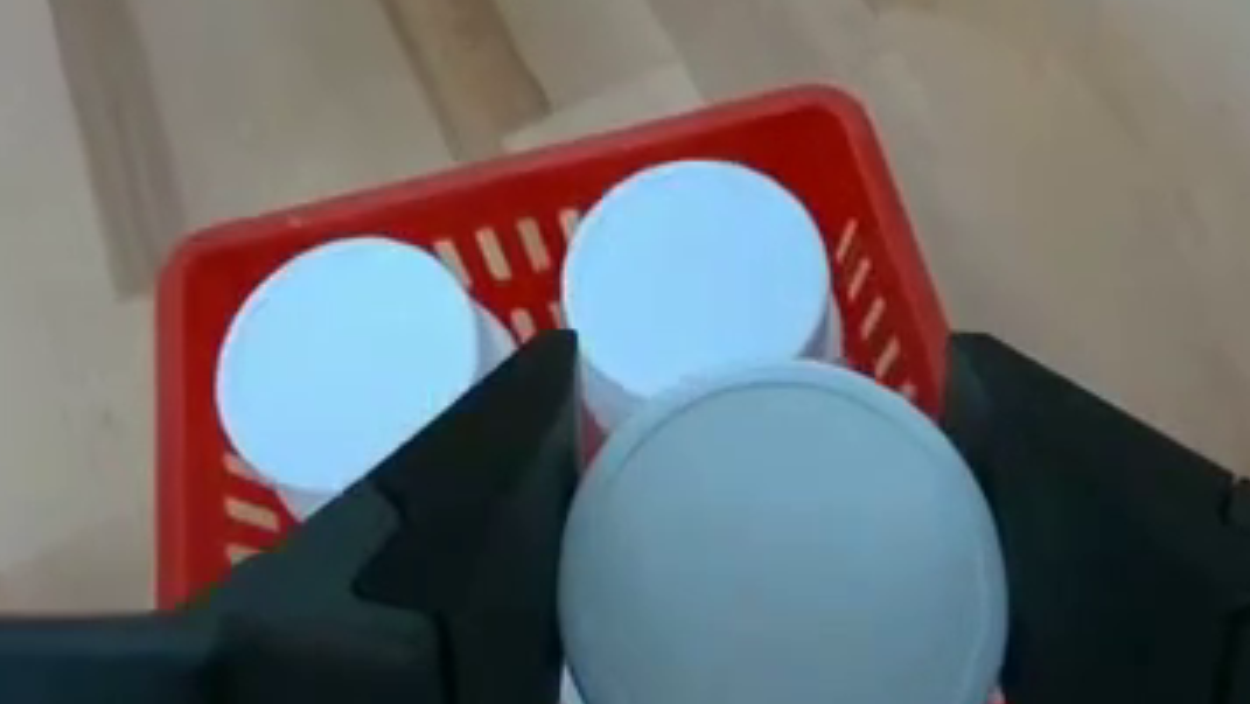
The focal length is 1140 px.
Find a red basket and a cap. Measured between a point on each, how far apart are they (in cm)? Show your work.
Red basket: at (491, 211), depth ≈ 17.6 cm
Cap: at (779, 565), depth ≈ 8.8 cm
Difference in the image plane ≈ 4.4 cm
Depth difference = 17.6 - 8.8 = 8.8 cm
Distance = √(difference in the image plane² + depth difference²) = √(4.4² + 8.8²) = 9.8 cm
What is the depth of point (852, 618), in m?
0.086
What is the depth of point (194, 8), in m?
0.274
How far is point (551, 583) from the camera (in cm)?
9.1
